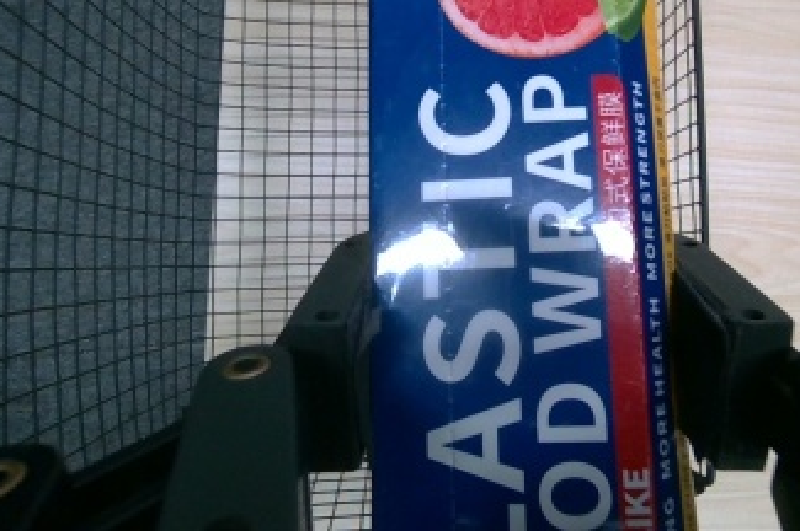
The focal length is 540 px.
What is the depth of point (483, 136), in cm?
7.2
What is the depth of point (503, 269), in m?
0.070
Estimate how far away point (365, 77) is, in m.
0.347
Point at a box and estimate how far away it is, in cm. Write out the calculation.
Position in the image: (520, 227)
Edge pixels: (373, 236), (668, 234)
Span in the image = sqrt((668 - 373)**2 + (236 - 234)**2) = 295 px
True span ~ 4.0 cm
Depth = focal length * true span / span in the image = 540 * 4.0 / 295 = 7.3 cm
